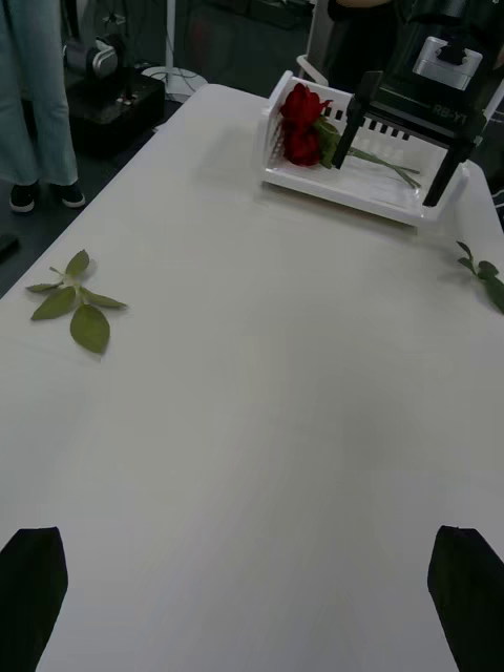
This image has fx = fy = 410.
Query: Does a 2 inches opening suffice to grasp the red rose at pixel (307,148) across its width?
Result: No.
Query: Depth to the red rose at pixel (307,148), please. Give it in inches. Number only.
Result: 31.1
